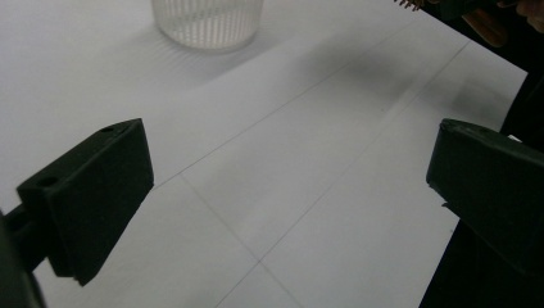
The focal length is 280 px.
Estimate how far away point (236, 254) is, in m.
0.20
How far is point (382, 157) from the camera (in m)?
0.29
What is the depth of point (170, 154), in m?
0.23
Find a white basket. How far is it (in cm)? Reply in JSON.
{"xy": [207, 23], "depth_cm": 28.0}
